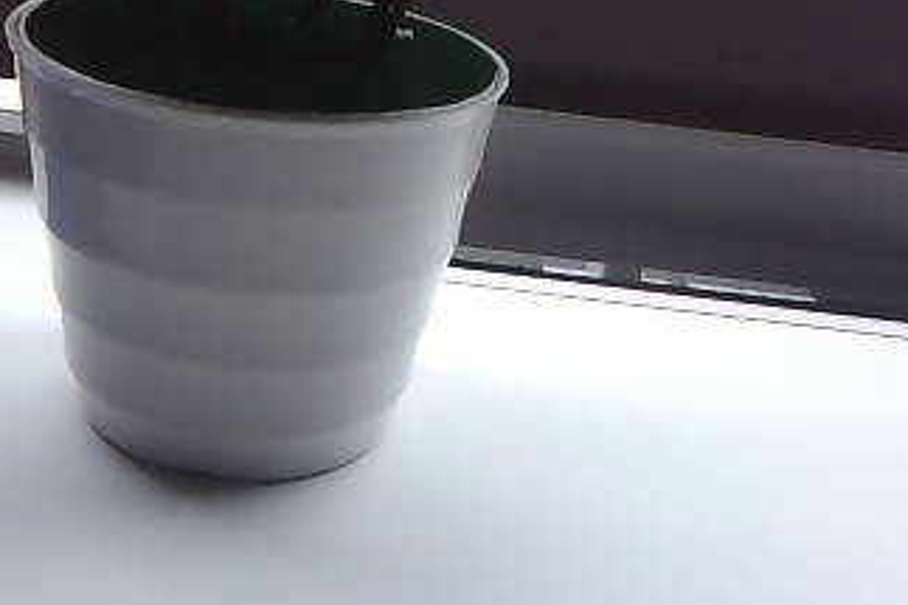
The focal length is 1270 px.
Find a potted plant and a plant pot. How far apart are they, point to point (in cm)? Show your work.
Potted plant: at (260, 142), depth ≈ 34.5 cm
Plant pot: at (248, 260), depth ≈ 36.7 cm
Offset across the image ≈ 3.1 cm
Depth offset = 36.7 − 34.5 = 2.2 cm
Straight-line distance = √(offset across the image² + depth offset²) = √(3.1² + 2.2²) = 3.8 cm
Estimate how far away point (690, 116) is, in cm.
69.8
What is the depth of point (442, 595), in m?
0.374
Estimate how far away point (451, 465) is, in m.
0.440
